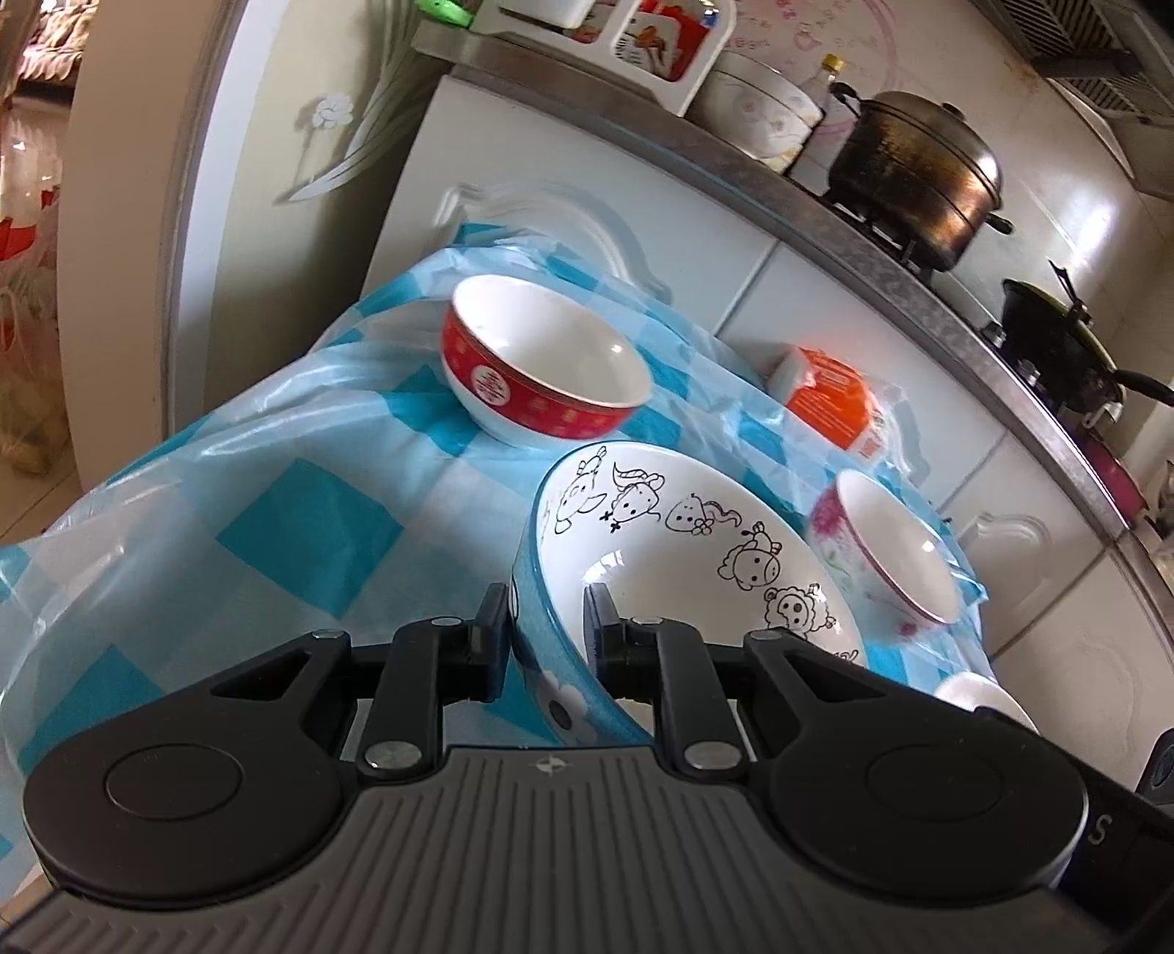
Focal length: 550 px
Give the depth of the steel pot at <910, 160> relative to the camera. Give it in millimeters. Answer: 547 millimeters
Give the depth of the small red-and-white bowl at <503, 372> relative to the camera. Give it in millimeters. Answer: 232 millimeters
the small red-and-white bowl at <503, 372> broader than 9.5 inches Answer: no
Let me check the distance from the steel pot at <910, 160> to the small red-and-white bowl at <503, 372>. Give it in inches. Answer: 27.8 inches
